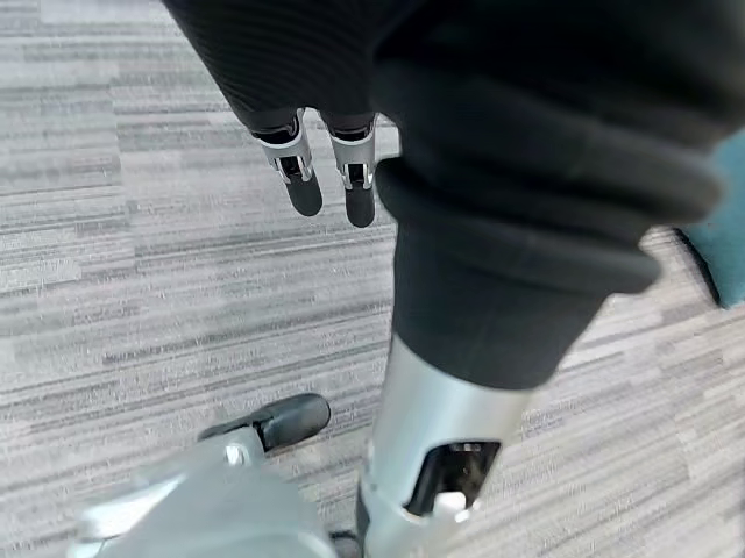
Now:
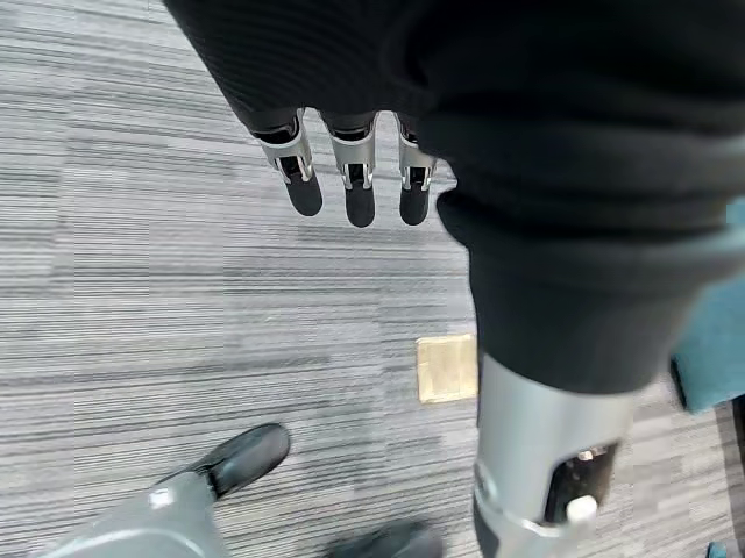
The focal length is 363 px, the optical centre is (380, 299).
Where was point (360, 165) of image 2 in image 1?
on the gripper
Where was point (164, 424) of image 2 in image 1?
[265, 374]
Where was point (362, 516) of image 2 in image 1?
hidden
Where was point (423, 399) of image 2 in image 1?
hidden
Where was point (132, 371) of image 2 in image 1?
[225, 332]
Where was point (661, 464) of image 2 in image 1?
[703, 357]
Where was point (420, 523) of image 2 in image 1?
hidden
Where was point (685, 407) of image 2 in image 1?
[718, 304]
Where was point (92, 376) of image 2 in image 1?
[193, 341]
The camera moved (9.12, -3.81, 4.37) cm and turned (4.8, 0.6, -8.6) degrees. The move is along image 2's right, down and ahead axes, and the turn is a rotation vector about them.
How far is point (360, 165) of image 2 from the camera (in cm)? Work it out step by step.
Same point in image 1: it moves with the camera, so can't triangulate
Depth ~ 16.8 cm
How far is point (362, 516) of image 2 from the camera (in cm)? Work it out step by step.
Same point in image 1: hidden, so can't triangulate
Depth ~ 54.1 cm
